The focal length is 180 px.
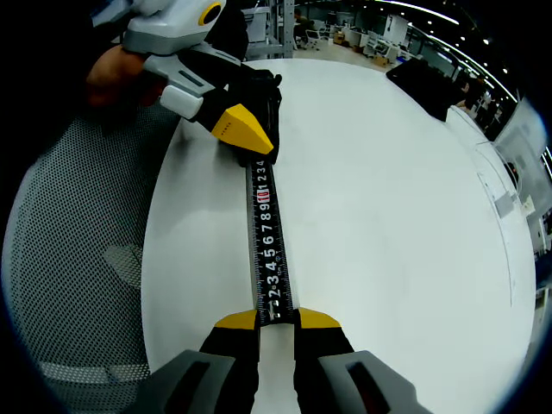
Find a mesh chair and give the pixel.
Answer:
[78, 242]

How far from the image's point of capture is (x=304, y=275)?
0.13 meters

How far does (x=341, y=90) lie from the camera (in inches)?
9.54

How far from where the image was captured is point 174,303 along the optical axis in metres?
0.12

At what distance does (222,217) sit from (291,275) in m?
0.07

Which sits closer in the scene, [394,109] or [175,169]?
[175,169]

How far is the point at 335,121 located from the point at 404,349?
266mm

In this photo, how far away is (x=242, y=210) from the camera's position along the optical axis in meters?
0.16

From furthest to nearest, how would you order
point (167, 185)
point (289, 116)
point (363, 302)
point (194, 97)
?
point (289, 116) > point (167, 185) > point (363, 302) > point (194, 97)

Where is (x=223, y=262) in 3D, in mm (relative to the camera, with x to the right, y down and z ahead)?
(-43, 35, 138)

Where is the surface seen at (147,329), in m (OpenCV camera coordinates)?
(-0.119, 0.101, 0.112)

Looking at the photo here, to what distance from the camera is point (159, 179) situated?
6.84 inches

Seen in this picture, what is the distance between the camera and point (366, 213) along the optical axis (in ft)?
0.50

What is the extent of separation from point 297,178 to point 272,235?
6.5 centimetres

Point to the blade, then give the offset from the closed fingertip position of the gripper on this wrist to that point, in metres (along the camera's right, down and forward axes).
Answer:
(266, 234), offset (-0.012, -0.051, 0.008)

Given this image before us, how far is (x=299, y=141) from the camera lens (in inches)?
7.39

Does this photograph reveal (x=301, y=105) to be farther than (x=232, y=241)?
Yes

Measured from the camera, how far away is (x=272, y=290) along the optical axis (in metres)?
0.11

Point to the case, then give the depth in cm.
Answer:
(260, 86), 14.3 cm

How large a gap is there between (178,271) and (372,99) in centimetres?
36.6
